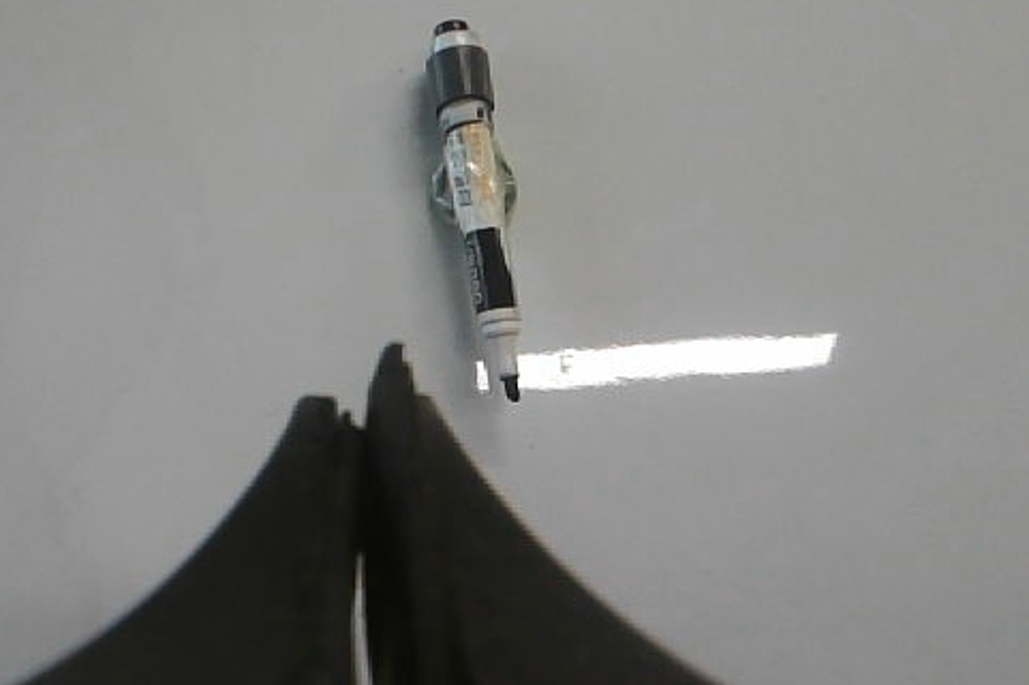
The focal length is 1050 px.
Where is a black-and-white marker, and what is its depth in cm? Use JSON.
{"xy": [475, 204], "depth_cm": 35.9}
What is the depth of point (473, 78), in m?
0.368
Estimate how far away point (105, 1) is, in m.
0.408
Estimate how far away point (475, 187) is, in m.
0.360
